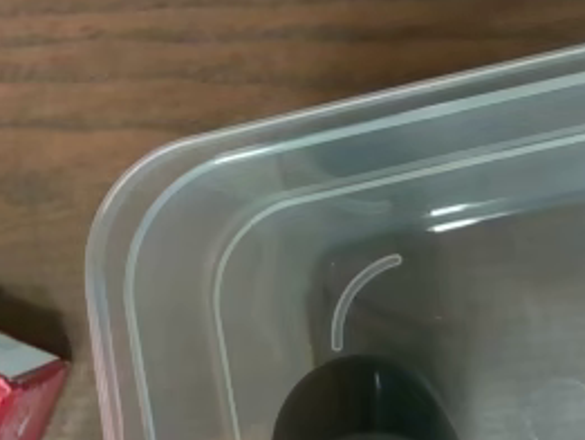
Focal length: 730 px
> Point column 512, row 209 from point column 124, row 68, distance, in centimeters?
11.9
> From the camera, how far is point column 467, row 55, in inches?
7.9
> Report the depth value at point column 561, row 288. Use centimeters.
18.8
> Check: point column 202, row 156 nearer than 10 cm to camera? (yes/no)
no
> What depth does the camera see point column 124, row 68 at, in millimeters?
222
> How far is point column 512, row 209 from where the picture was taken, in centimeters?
19.3
